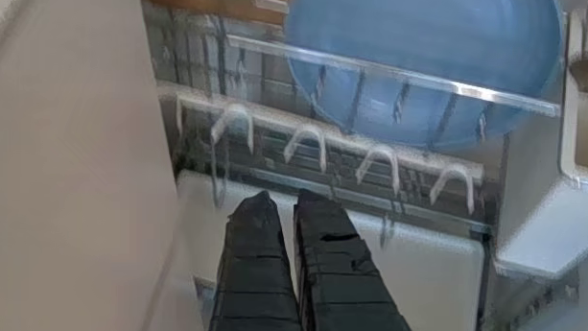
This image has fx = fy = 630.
**Question:** What's the depth to the spot at column 479, row 81 (inches)? Return JSON.
**Answer:** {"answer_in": 18.5}

**Question:** What's the depth to the spot at column 179, row 98 (inches)? Return JSON.
**Answer:** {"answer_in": 21.3}

**Question:** What's the depth to the spot at column 519, row 67 (inches)? Return JSON.
**Answer:** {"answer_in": 17.9}

**Question:** What's the depth to the plate at column 425, row 20 (inches)? Return JSON.
**Answer:** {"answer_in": 17.6}

**Question:** What's the depth to the spot at column 451, row 35 (inches)? Return JSON.
**Answer:** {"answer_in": 17.8}

**Question:** What's the depth to the spot at column 343, row 62 (inches)? Return JSON.
**Answer:** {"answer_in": 18.4}

